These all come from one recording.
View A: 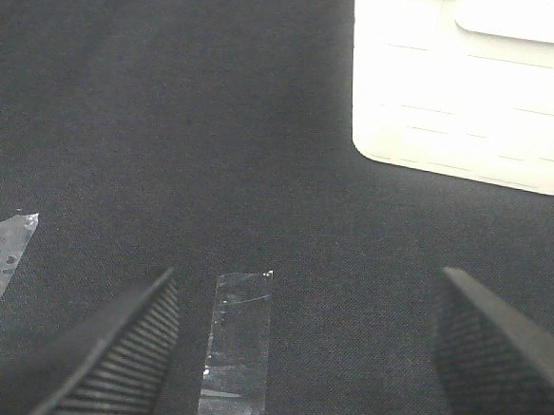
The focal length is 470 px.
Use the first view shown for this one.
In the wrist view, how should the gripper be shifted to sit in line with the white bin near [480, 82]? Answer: right by 13.1 cm and up by 1.5 cm
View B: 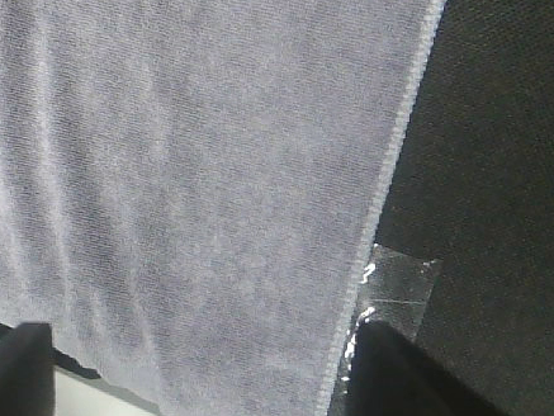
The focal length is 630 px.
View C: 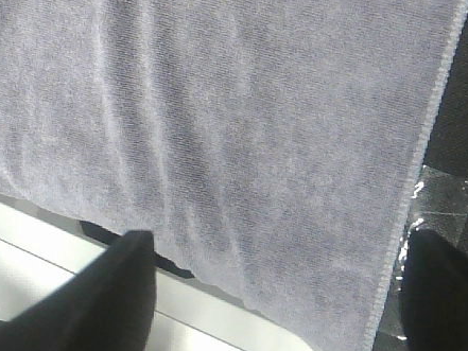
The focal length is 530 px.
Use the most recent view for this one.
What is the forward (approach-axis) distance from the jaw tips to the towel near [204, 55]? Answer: 18.3 cm
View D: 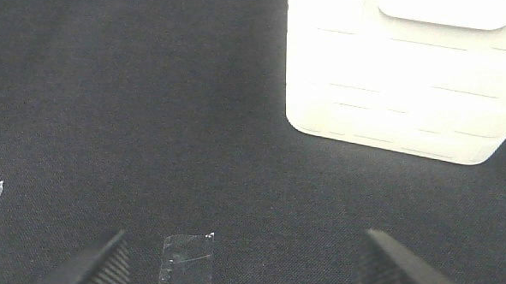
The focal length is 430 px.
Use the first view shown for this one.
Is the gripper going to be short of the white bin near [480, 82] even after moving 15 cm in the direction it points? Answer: yep
